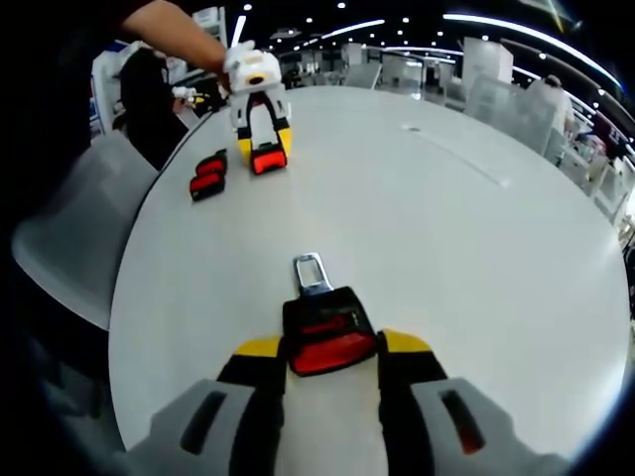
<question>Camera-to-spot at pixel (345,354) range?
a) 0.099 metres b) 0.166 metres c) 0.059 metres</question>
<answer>a</answer>
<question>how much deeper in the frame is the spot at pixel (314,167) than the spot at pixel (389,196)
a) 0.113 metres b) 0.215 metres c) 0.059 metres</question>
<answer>c</answer>
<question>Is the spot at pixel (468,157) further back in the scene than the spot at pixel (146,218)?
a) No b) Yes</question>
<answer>b</answer>
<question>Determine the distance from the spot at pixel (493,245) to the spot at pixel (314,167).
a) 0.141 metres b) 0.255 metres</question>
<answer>b</answer>
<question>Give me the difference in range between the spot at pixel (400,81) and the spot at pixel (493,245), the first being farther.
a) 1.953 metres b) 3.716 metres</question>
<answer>b</answer>
